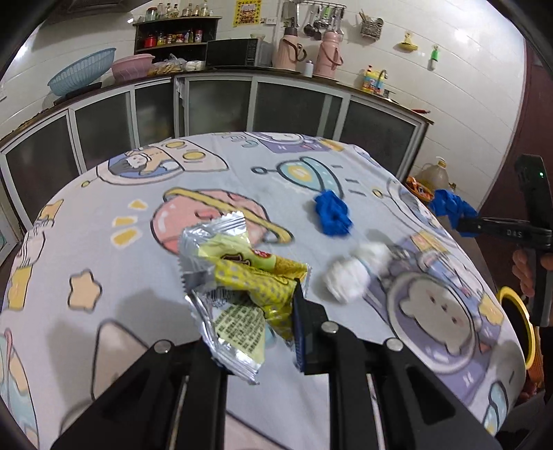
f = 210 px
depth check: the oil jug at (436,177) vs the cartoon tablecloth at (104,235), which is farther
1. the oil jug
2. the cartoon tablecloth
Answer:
1
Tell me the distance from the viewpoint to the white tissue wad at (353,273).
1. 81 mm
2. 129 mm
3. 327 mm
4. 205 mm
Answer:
4
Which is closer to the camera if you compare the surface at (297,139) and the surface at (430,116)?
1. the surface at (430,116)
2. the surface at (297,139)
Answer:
2
